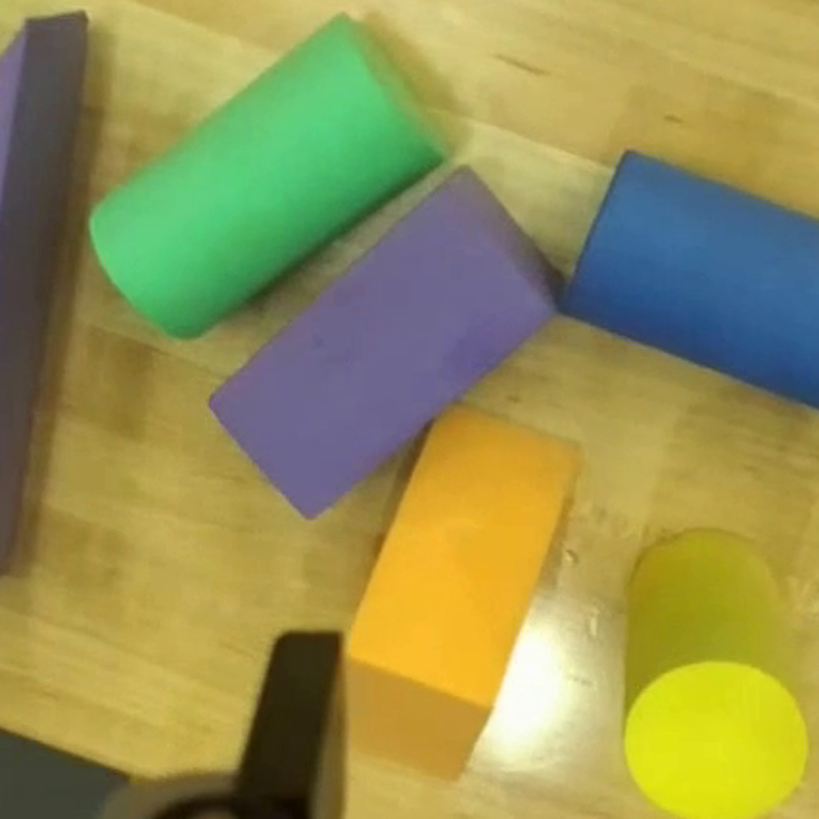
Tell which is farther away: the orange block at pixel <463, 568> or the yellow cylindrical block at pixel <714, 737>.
The orange block
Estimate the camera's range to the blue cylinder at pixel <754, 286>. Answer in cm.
About 28.7 centimeters
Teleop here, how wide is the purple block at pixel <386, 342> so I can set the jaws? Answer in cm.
About 3.7 centimeters
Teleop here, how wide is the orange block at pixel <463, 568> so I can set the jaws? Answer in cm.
About 3.7 centimeters
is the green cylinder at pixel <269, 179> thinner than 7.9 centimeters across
Yes
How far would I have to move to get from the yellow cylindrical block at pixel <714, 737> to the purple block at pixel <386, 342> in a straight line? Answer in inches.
About 4.4 inches
